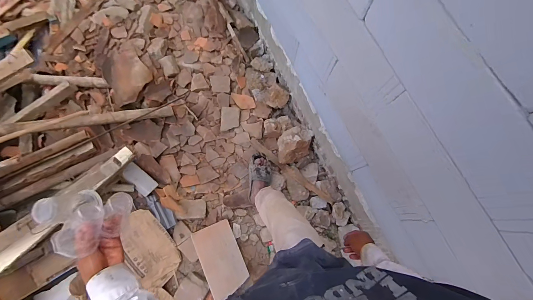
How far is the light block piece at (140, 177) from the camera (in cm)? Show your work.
Edges: (125, 167), (152, 191)
True size ≈ 18.9 cm
Size in pixels = √((152 - 125)² + (191 - 167)²) = 36 px
Focal length ≈ 270 px
Depth = focal length × true size / size in pixels = 270 × 18.9 / 36 = 141.8 cm
